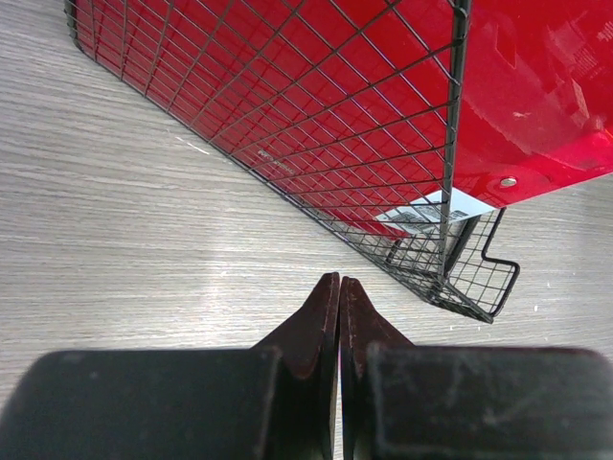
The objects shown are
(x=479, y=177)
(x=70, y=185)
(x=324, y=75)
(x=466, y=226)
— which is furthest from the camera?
(x=466, y=226)

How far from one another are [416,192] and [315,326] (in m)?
0.121

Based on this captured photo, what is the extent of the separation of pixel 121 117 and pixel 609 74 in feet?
0.792

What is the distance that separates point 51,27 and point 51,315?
0.511 ft

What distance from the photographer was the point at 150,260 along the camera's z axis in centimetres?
25.6

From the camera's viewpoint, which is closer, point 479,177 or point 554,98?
point 554,98

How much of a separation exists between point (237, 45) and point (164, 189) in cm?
13.0

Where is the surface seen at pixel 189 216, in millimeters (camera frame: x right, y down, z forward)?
(-72, -9, 264)

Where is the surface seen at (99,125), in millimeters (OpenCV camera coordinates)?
(-116, -59, 244)

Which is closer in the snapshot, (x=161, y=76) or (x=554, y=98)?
(x=554, y=98)

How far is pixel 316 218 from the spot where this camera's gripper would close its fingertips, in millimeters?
150

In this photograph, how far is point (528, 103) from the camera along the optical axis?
0.153 metres

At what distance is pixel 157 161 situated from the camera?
0.841 feet

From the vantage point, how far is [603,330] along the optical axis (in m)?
0.446

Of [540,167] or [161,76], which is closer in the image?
[540,167]

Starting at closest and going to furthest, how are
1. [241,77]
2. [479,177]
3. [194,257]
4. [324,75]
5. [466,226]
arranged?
1. [324,75]
2. [241,77]
3. [479,177]
4. [194,257]
5. [466,226]

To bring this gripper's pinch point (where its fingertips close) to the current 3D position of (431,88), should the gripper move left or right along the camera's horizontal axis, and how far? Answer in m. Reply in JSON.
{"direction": "right", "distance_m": 0.027}

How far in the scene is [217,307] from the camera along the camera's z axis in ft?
0.893

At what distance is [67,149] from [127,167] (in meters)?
0.031

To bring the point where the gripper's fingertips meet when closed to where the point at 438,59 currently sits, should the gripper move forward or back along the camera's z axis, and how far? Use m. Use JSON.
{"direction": "back", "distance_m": 0.038}

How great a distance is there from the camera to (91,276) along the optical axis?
0.800ft

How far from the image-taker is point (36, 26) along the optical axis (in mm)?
232

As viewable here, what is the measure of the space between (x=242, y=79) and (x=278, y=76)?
2.1cm

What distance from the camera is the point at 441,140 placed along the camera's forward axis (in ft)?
0.469

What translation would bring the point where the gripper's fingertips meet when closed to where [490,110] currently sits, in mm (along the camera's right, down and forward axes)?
(64, -67, 11)

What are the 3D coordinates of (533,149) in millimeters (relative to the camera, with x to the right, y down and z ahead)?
(102, -36, 177)

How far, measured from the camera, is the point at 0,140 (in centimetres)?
22.7
